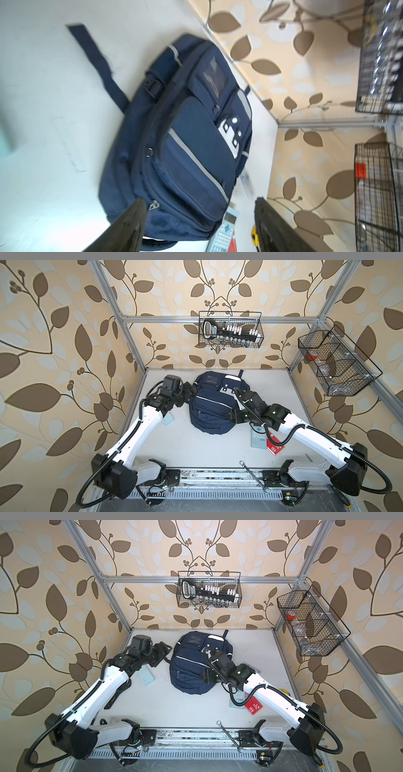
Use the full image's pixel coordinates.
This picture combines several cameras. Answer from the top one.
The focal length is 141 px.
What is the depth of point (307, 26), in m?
0.37
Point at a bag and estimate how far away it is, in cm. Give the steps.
Position in the image: (187, 141)
Endpoints: (159, 55), (191, 241)
Size in pixels = √((191 − 159)² + (241 − 55)²) = 189 px
Physical size ≈ 36.6 cm
Depth = focal length × physical size ÷ size in pixels = 141 × 36.6 ÷ 189 = 27.3 cm
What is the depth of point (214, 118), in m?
0.37
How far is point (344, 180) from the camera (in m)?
0.59
